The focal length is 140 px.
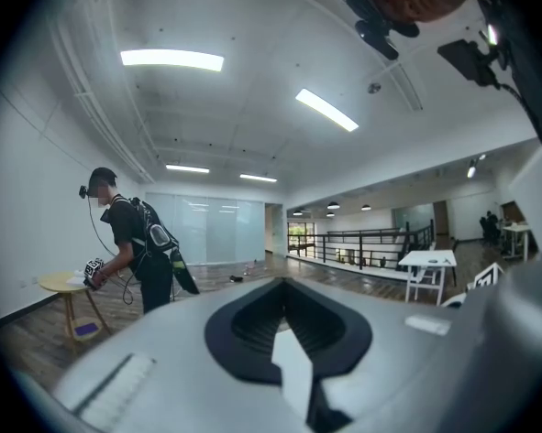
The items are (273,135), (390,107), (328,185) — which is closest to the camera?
(390,107)

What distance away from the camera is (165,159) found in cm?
363.8

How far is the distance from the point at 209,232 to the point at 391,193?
5958 mm

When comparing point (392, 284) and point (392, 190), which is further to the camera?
point (392, 190)

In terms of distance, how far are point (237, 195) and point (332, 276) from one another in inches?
151.34

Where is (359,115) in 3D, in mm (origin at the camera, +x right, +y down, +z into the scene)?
(1888, -2185, 2250)

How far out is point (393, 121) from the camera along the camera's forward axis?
1895 millimetres

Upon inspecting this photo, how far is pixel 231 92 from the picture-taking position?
1.965 m

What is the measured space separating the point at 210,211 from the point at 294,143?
3.325 meters

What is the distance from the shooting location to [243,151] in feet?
12.995

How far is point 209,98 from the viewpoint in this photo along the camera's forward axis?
204.0cm

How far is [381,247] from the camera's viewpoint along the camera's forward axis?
10.040 feet

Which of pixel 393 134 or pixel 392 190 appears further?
pixel 392 190

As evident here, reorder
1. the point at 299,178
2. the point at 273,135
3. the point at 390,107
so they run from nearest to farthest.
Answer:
1. the point at 390,107
2. the point at 273,135
3. the point at 299,178

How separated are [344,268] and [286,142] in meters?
3.730

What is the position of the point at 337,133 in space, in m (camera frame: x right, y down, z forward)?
(1.657, -2.133, 2.988)

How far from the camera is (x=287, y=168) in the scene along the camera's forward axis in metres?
4.660

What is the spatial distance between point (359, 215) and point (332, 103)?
3.598 meters

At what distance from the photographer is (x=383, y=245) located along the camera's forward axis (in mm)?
3003

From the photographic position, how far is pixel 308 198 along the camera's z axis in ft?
14.637

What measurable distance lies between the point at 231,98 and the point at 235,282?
3.666m

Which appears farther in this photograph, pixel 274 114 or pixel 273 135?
pixel 273 135

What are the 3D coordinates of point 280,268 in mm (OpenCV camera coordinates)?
(246, 1469, 3763)
